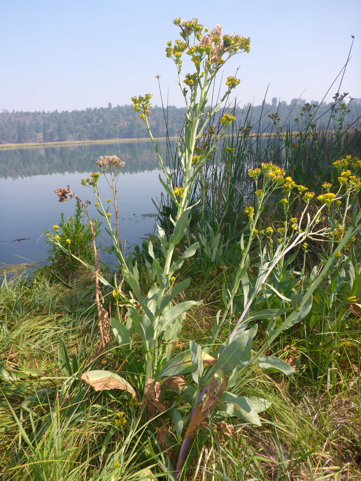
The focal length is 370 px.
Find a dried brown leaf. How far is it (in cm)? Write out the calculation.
Pixel: (208, 401)
Endpoints: (185, 438), (224, 372)
Apparent size = √((224 - 185)² + (438 - 372)²) = 77 px
Physical size ≈ 19.2 cm
Distance from the camera = focal length · physical size / apparent size = 370 · 19.2 / 77 = 92.3 cm
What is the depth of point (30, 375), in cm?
119.7
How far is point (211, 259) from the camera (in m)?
1.777
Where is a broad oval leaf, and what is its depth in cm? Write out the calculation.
Pixel: (276, 364)
Endpoints: (258, 359), (294, 370)
Apparent size = √((294 - 258)² + (370 - 359)²) = 38 px
Physical size ≈ 10.0 cm
Distance from the camera = focal length · physical size / apparent size = 370 · 10.0 / 38 = 97.4 cm
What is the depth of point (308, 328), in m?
1.327
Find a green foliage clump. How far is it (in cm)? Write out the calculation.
Pixel: (71, 242)
Endpoints: (59, 273), (81, 206)
Apparent size = √((81 - 59)² + (273 - 206)²) = 71 px
Physical size ≈ 43.3 cm
Distance from the camera = focal length · physical size / apparent size = 370 · 43.3 / 71 = 225.6 cm
